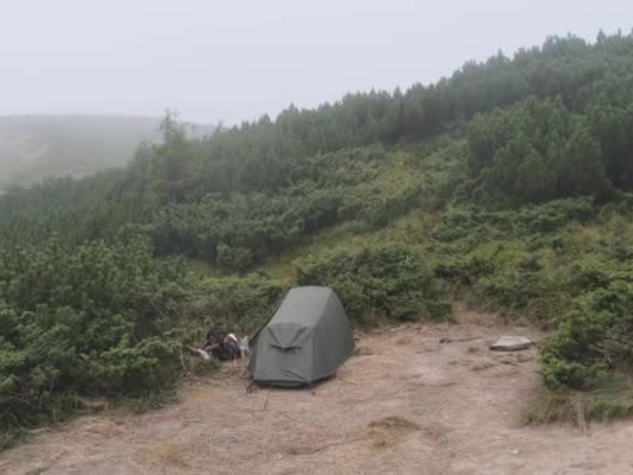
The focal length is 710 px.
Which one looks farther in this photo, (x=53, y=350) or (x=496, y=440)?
(x=53, y=350)

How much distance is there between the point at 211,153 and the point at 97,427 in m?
23.3

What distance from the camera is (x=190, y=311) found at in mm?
13491

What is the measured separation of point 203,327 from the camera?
13.4 metres

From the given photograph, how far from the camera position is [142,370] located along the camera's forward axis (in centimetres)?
1041

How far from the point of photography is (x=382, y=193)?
23118 millimetres

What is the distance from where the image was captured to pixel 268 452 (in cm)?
854

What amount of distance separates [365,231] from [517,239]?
19.5ft

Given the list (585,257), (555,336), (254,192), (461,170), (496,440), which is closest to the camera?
(496,440)

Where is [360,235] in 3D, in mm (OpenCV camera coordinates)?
(1290, -62, 20996)

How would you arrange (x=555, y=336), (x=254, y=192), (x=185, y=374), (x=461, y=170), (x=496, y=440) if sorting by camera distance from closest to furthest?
(x=496, y=440) → (x=555, y=336) → (x=185, y=374) → (x=461, y=170) → (x=254, y=192)

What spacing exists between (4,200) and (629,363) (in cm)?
3504

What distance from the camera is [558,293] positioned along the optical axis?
42.5 feet

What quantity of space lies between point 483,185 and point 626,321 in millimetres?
10076

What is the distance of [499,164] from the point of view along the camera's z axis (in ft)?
59.7

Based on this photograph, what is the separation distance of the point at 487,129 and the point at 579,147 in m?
3.70

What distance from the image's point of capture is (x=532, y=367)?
10.6m

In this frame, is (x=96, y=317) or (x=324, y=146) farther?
(x=324, y=146)

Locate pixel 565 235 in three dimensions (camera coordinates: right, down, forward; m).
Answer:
(5.33, -0.05, 15.39)

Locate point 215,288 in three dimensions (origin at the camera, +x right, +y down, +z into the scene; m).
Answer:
(-2.08, 1.04, 14.45)

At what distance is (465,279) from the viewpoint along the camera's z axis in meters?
14.9

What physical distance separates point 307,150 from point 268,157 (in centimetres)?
198
